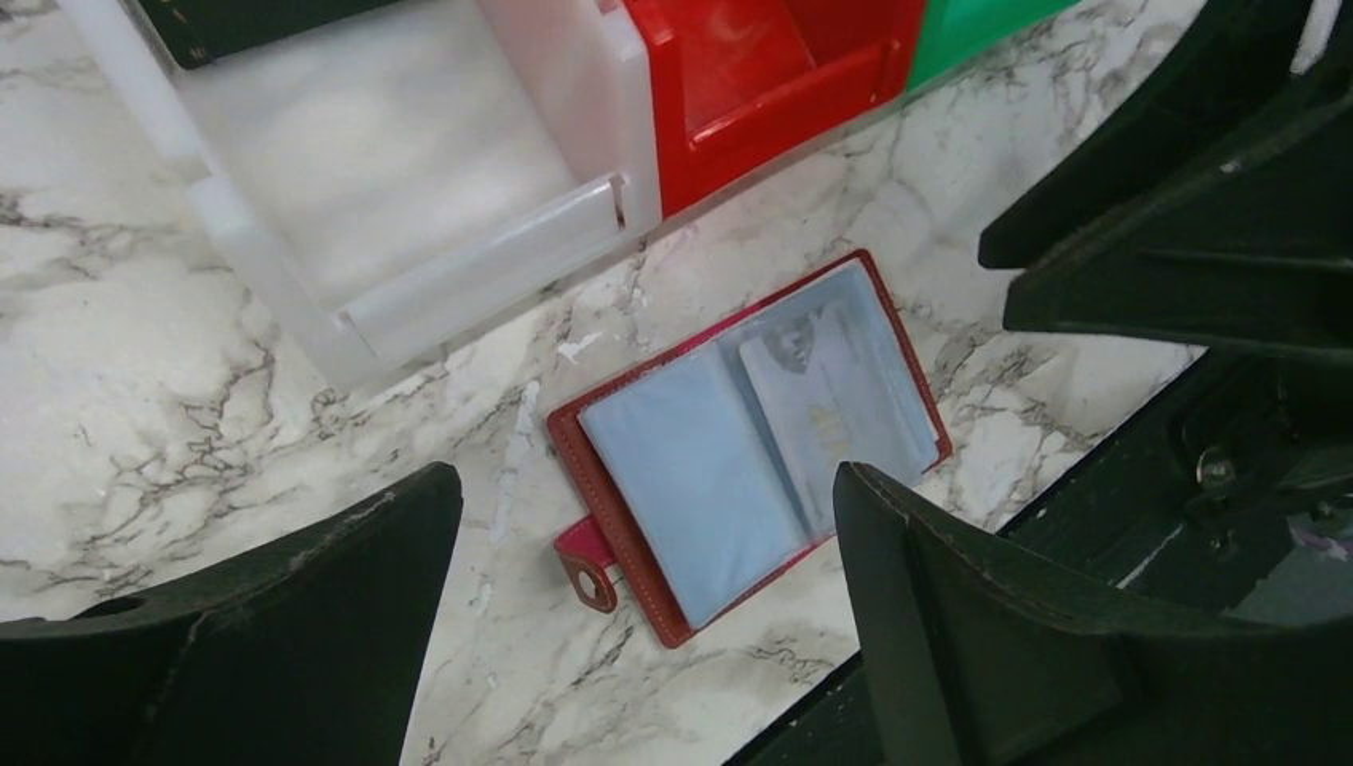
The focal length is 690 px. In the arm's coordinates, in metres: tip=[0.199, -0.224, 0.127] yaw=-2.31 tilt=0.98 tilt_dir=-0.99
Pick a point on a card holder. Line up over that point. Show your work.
Card holder: at (707, 439)
Where the gripper would land: (552, 459)
Gap right in the picture ≈ 0.058 m
Gap up in the picture ≈ 0.007 m
Picture right, in the arm's axes = (cos(yaw), sin(yaw)) = (cos(-2.31), sin(-2.31)) = (-0.674, -0.739)
Picture up, in the arm's axes = (-sin(yaw), cos(yaw)) = (0.739, -0.674)
Move = gap right × picture right + gap up × picture up = 0.058 × (-0.674, -0.739) + 0.007 × (0.739, -0.674) = (-0.034, -0.048) m
Target = tip + move = (0.199, -0.224) + (-0.034, -0.048) = (0.165, -0.272) m
Distance to move = √((-0.034)² + (-0.048)²) = 0.059 m
Lined up before moving (within 0.02 m)? 0.059 ≥ 0.02, so no
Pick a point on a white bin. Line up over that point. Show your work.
White bin: at (410, 155)
Where the gripper would land: (552, 459)
Gap right in the picture ≈ -0.052 m
Gap up in the picture ≈ 0.107 m
Picture right, in the arm's axes = (cos(yaw), sin(yaw)) = (cos(-2.31), sin(-2.31)) = (-0.674, -0.739)
Picture up, in the arm's axes = (-sin(yaw), cos(yaw)) = (0.739, -0.674)
Move = gap right × picture right + gap up × picture up = -0.052 × (-0.674, -0.739) + 0.107 × (0.739, -0.674) = (0.114, -0.034) m
Target = tip + move = (0.199, -0.224) + (0.114, -0.034) = (0.313, -0.258) m
Distance to move = √(0.114² + (-0.034)²) = 0.119 m
Lined up before moving (within 0.02 m)? 0.119 ≥ 0.02, so no
